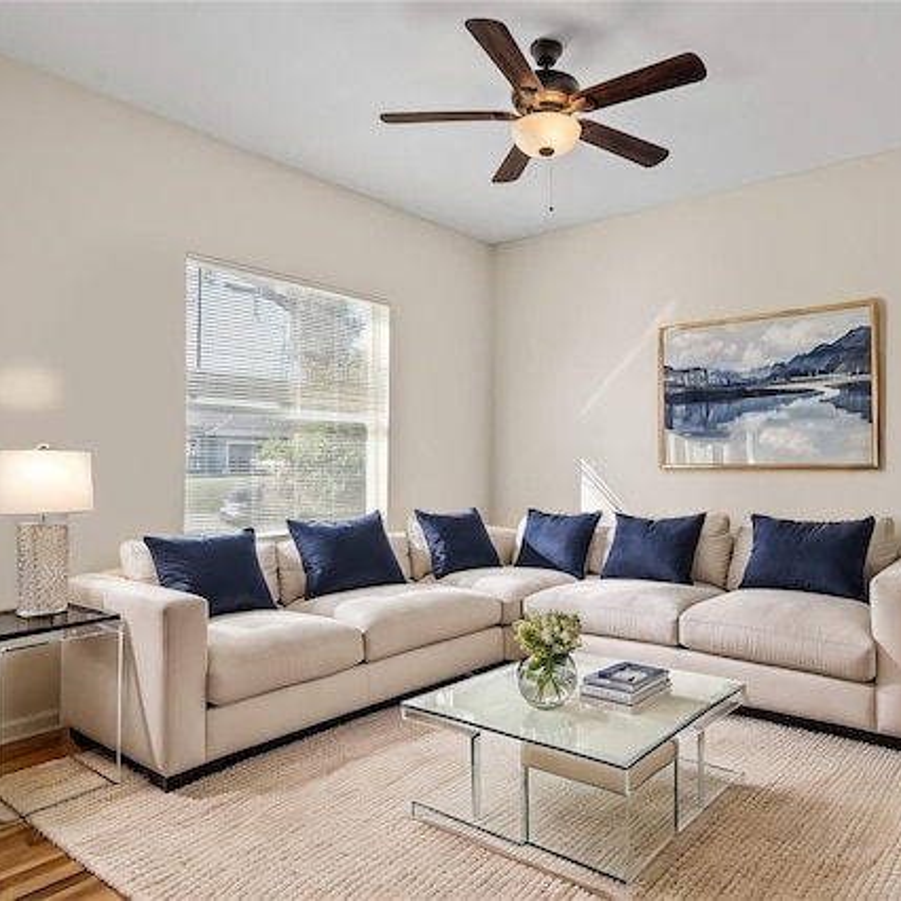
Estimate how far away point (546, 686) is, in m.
2.484
